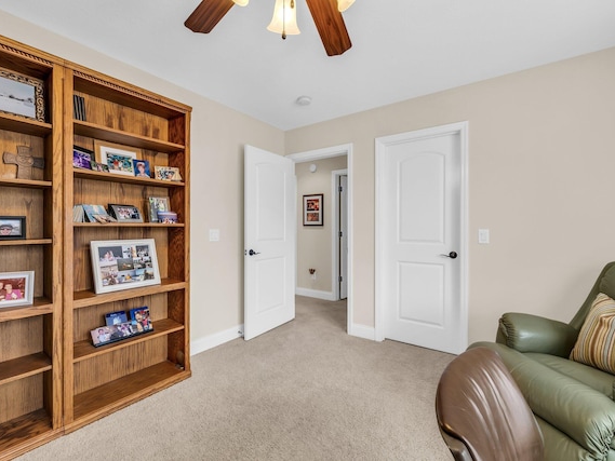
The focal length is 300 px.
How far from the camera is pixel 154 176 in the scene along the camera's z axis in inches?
93.4

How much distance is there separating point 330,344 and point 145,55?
9.75 feet

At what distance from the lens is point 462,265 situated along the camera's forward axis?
2679 mm

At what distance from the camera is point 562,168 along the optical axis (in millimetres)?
2316

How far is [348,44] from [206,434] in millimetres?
2270

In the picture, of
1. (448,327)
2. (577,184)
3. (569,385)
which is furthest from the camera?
(448,327)

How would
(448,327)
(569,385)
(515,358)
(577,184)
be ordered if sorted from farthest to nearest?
(448,327)
(577,184)
(515,358)
(569,385)

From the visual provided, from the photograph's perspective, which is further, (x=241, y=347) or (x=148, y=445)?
(x=241, y=347)

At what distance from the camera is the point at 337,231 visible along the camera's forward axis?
486 centimetres

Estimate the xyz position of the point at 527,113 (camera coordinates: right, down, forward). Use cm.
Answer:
(175, -93, 243)

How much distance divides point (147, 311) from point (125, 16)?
2.01 m

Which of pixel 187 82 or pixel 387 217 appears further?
pixel 387 217

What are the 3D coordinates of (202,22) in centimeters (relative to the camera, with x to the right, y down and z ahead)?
(-51, -101, 141)

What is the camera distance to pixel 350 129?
10.8 feet

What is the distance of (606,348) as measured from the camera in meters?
1.50

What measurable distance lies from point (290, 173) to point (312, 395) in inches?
96.9

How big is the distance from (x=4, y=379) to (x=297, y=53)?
8.69 feet

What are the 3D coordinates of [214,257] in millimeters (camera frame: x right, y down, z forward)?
(-938, 269, 2933)

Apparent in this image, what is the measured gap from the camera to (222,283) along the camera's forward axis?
3008mm

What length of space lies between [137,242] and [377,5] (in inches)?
87.4

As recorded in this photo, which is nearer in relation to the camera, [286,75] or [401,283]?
[286,75]

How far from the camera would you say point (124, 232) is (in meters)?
2.24

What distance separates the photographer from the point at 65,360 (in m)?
1.67
